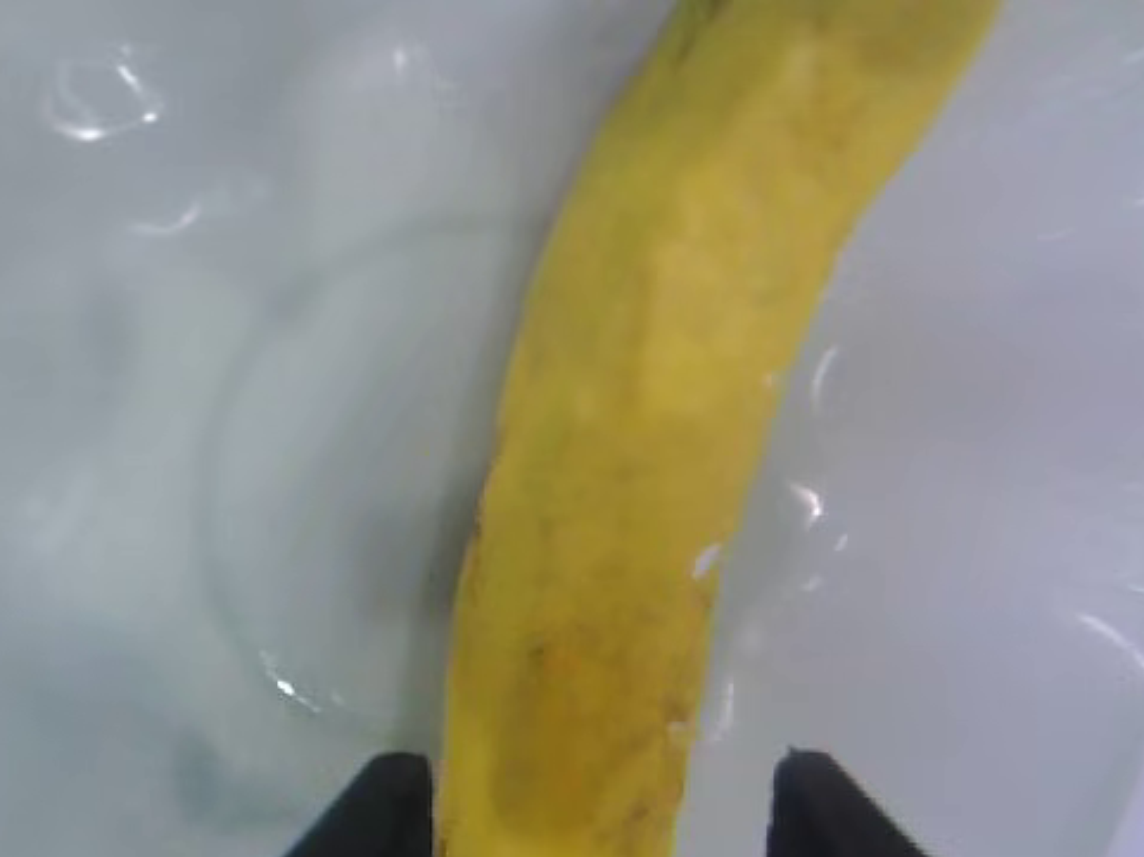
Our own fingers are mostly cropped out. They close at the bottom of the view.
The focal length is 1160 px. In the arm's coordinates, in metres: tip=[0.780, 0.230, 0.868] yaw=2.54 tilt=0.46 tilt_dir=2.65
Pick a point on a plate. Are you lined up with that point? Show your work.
Plate: at (179, 267)
Where the gripper would land: (379, 581)
Gap right in the image ≈ -0.026 m
Gap up in the image ≈ 0.051 m
Image right, in the arm's axes = (cos(yaw), sin(yaw)) = (cos(2.54), sin(2.54)) = (-0.824, 0.566)
Image up, in the arm's axes = (-sin(yaw), cos(yaw)) = (-0.566, -0.824)
Move = gap right * image right + gap up * image up = -0.026 * (-0.824, 0.566) + 0.051 * (-0.566, -0.824) = (-0.007, -0.057) m
Target = tip + move = (0.780, 0.230) + (-0.007, -0.057) = (0.773, 0.173) m
Length of the move = sqrt((-0.007)^2 + (-0.057)^2) = 0.057 m
Lined up (within 0.02 m)? 0.057 >= 0.02, so no
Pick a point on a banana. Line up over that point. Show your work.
Banana: at (767, 117)
Where the gripper would land: (379, 581)
Gap right in the image ≈ 0.037 m
Gap up in the image ≈ 0.072 m
Image right, in the arm's axes = (cos(yaw), sin(yaw)) = (cos(2.54), sin(2.54)) = (-0.824, 0.566)
Image up, in the arm's axes = (-sin(yaw), cos(yaw)) = (-0.566, -0.824)
Move = gap right * image right + gap up * image up = 0.037 * (-0.824, 0.566) + 0.072 * (-0.566, -0.824) = (-0.071, -0.038) m
Target = tip + move = (0.780, 0.230) + (-0.071, -0.038) = (0.709, 0.192) m
Length of the move = sqrt((-0.071)^2 + (-0.038)^2) = 0.081 m
Already lined up (within 0.02 m)? 0.081 >= 0.02, so no
